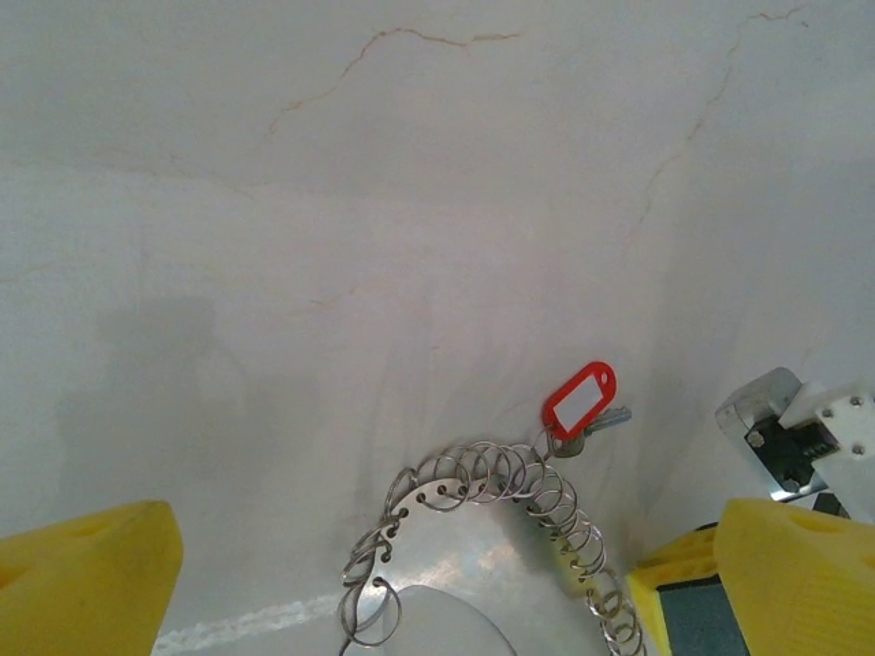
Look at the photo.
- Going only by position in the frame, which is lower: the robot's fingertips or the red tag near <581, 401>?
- The robot's fingertips are lower in the frame.
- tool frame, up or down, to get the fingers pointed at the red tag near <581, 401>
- It's down.
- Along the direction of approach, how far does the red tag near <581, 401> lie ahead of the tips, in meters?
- Estimated 0.146 m.
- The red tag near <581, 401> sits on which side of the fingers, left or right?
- I'm going with right.
